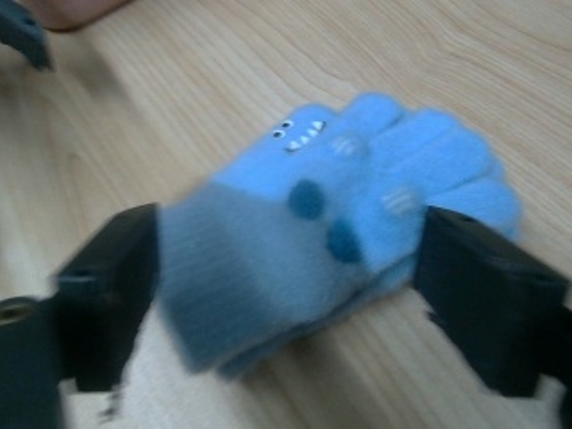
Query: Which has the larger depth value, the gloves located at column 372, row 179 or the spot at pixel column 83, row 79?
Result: spot at pixel column 83, row 79
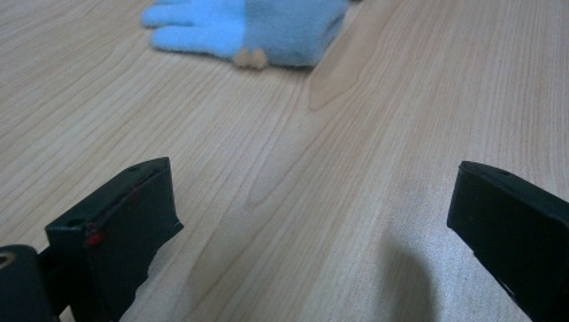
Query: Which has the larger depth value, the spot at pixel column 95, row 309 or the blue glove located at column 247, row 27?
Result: blue glove located at column 247, row 27
